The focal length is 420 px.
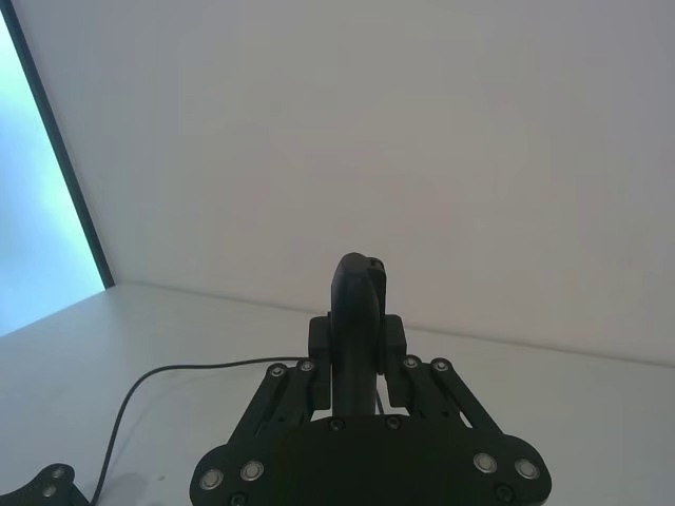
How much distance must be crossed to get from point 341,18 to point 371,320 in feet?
1.439

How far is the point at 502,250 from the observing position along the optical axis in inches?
19.60

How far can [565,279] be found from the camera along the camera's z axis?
1.565 feet

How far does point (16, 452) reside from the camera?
0.430 meters

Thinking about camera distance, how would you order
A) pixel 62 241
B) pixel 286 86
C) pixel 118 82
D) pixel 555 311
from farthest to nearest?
pixel 62 241
pixel 118 82
pixel 286 86
pixel 555 311

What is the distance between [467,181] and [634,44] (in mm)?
194

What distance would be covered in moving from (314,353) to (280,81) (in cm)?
47.6

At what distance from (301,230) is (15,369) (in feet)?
1.477

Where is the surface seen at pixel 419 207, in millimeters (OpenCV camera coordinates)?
(101, -58, 527)

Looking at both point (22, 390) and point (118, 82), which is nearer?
point (22, 390)

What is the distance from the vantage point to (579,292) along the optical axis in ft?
1.560

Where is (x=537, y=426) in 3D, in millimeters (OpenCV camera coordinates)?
(186, 163, 385)

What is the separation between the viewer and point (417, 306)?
58.7 cm

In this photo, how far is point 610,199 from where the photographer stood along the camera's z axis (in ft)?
1.391

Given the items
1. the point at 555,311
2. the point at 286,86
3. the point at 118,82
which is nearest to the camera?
the point at 555,311

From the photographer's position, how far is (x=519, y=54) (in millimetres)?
411

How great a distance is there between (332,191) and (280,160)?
92 millimetres

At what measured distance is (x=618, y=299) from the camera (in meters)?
0.458

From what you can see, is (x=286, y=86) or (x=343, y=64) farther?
(x=286, y=86)

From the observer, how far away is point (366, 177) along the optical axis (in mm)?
545

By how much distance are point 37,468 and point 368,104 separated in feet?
1.723

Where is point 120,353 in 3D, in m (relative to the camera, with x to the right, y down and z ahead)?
(-0.317, 0.146, 0.596)

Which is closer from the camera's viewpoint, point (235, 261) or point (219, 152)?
point (219, 152)
